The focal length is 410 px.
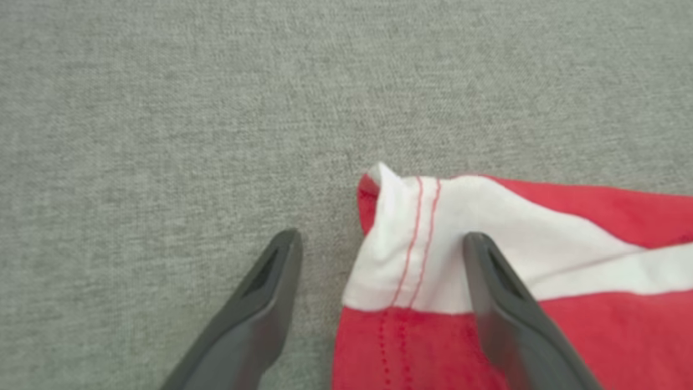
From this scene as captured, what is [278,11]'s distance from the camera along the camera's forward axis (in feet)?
0.47

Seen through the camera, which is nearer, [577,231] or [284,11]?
[577,231]

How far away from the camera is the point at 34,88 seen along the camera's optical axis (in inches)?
4.59

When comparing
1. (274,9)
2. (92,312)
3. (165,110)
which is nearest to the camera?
(92,312)

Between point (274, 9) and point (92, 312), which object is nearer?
point (92, 312)

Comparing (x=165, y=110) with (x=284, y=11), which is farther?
(x=284, y=11)

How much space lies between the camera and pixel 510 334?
0.239 ft

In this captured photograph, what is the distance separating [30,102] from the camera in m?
0.11

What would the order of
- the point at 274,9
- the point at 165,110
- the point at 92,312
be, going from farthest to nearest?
the point at 274,9
the point at 165,110
the point at 92,312

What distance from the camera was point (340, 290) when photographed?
0.10 metres

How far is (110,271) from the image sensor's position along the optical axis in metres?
0.10

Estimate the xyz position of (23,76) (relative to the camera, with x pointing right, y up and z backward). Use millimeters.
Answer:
(-90, 33, -118)

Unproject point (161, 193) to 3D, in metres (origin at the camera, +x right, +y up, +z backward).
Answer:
(-0.046, 0.000, -0.106)

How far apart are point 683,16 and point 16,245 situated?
260mm

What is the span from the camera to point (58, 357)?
0.09 meters

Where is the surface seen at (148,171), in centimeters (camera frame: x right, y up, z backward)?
(-5.0, 0.6, -10.8)

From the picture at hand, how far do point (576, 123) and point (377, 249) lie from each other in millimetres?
89

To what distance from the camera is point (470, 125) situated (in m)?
0.13

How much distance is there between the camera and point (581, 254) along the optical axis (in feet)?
0.34

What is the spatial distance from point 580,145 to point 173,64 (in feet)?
0.42

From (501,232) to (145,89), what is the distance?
10.6cm

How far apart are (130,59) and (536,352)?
13.0 centimetres

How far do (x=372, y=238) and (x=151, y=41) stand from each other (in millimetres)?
93
